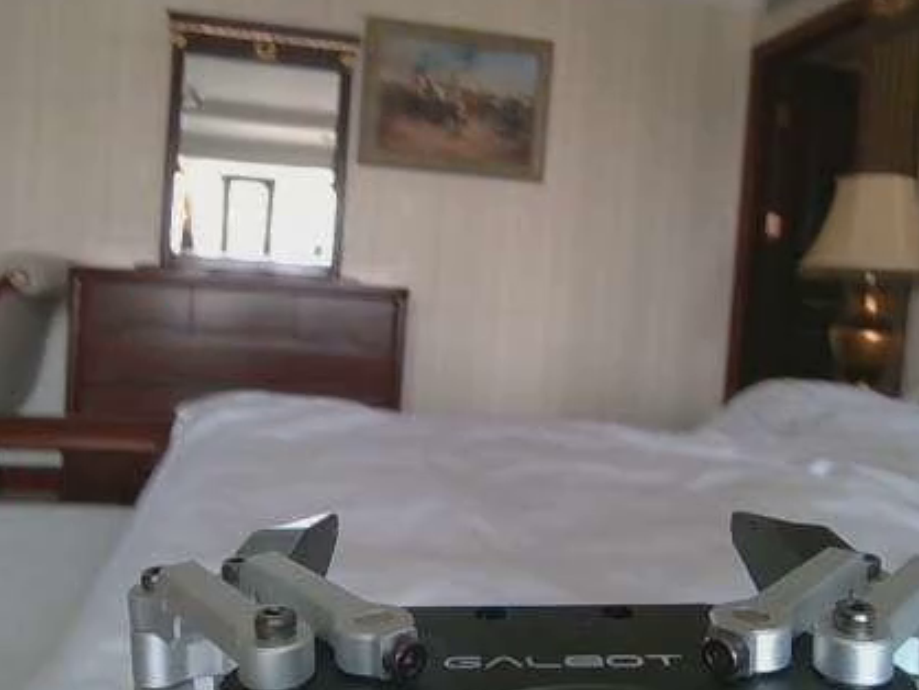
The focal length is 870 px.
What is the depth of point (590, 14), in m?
3.798
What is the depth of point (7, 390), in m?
2.945
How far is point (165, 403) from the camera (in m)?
3.009
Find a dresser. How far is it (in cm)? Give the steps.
Position in the image: (161, 337)
Opposite edges: (70, 341), (404, 350)
Size in pixels = sqrt((404 - 70)**2 + (350 - 341)**2) = 334 px
Physical size ~ 114.0 cm
Distance = focal length * physical size / size in pixels = 870 * 114.0 / 334 = 296.9 cm
